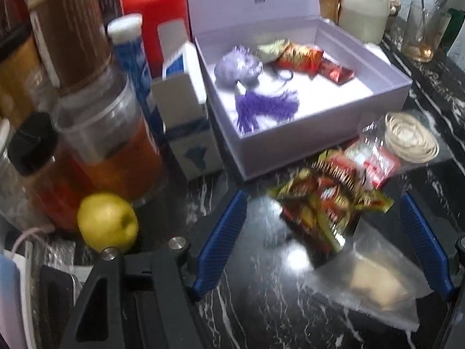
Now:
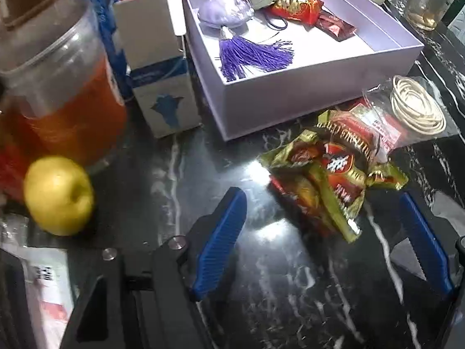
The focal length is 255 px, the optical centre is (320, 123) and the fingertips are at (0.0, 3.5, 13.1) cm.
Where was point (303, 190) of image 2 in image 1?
[305, 215]
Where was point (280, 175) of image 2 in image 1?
[288, 205]
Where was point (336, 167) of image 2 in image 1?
[326, 196]
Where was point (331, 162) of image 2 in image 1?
[323, 193]
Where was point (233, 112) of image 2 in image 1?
[250, 158]
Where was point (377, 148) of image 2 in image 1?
[363, 179]
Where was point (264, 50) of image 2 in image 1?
[273, 102]
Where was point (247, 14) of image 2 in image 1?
[257, 69]
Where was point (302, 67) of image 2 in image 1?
[306, 116]
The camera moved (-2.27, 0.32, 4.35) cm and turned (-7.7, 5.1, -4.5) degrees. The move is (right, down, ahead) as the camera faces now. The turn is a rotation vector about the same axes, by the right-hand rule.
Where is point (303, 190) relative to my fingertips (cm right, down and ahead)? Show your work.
Match in image 1: (305, 215)
Lens distortion: small
With the camera's turn undone = (305, 215) rotated by (7.7, -5.1, 4.5) degrees = (277, 176)
Parallax in x = 277 − 303 = -26 px
Pixels from centre = 277 − 320 = -43 px
Depth = (focal length × move right − pixels from centre × move ahead) / parallax = (255 × (-2.27) − (-43) × 4.35) / (-26) = (-578.85 − (-187.05)) / (-26) = -391.8 / (-26) = 15.1 cm
Right of the camera = (x − centre x) × depth / focal length = (303 − 320) × 15.1 / 255 = -1.0 cm
Down from the camera = (y − centre y) × depth / focal length = (190 − 123) × 15.1 / 255 = 4.0 cm
From the fingertips = (right, down, depth) − fingertips = (-1.0, 4.0, 15.1) − (0.0, 3.5, 13.1) = (-1.0, 0.5, 2.0) cm
Would closing now pinch that exact spot? no
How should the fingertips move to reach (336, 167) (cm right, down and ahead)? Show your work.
Match in image 1: (326, 196)
Lens distortion: small
With the camera's turn undone = (326, 196) rotated by (7.7, -5.1, 4.5) degrees = (299, 160)
Parallax in x = 299 − 336 = -37 px
Pixels from centre = 299 − 320 = -21 px
Depth = (focal length × move right − pixels from centre × move ahead) / parallax = (255 × (-2.27) − (-21) × 4.35) / (-37) = (-578.85 − (-91.35)) / (-37) = -487.5 / (-37) = 13.2 cm
Right of the camera = (x − centre x) × depth / focal length = (336 − 320) × 13.2 / 255 = 0.8 cm
Down from the camera = (y − centre y) × depth / focal length = (167 − 123) × 13.2 / 255 = 2.3 cm
From the fingertips = (right, down, depth) − fingertips = (0.8, 2.3, 13.2) − (0.0, 3.5, 13.1) = (0.8, -1.2, 0.1) cm
Would closing now pinch that exact spot? maybe
